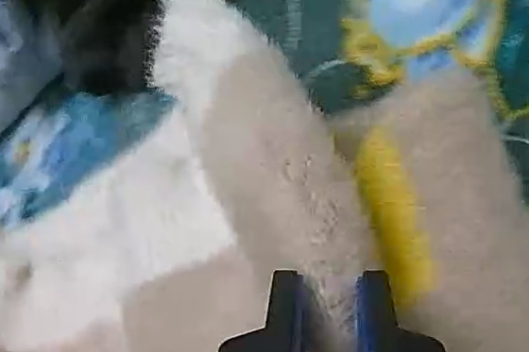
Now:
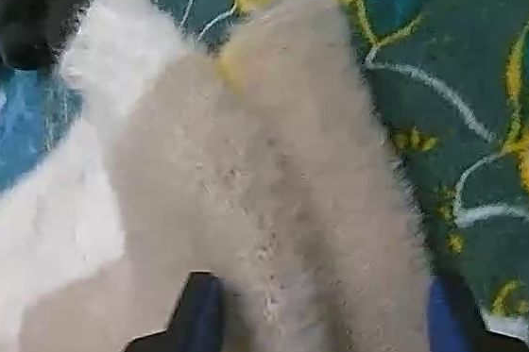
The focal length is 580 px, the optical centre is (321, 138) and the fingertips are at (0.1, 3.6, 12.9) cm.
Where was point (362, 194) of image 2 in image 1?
[502, 261]
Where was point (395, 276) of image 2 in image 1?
out of view
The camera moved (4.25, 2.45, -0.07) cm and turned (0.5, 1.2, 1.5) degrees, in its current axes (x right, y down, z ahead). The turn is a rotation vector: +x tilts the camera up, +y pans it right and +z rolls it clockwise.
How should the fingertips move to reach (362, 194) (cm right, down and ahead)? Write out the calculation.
In image 1: (502, 261)
Lens distortion: too large to triangulate
Depth ≈ 15.1 cm
Right of the camera = (x − centre x) × depth / focal length = (362 − 321) × 15.1 / 580 = 1.1 cm
Down from the camera = (y − centre y) × depth / focal length = (194 − 138) × 15.1 / 580 = 1.5 cm
Offset = (right, down, depth) − fingertips = (1.1, 1.5, 15.1) − (0.1, 3.6, 12.9) = (1.0, -2.1, 2.2) cm
Would closing now pinch that exact spot? no
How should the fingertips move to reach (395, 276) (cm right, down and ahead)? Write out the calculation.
In image 1: out of view, so can't triangulate
Depth ≈ 13.9 cm
Right of the camera = (x − centre x) × depth / focal length = (395 − 321) × 13.9 / 580 = 1.8 cm
Down from the camera = (y − centre y) × depth / focal length = (276 − 138) × 13.9 / 580 = 3.3 cm
Offset = (right, down, depth) − fingertips = (1.8, 3.3, 13.9) − (0.1, 3.6, 12.9) = (1.7, -0.3, 1.0) cm
Would closing now pinch that exact spot? maybe
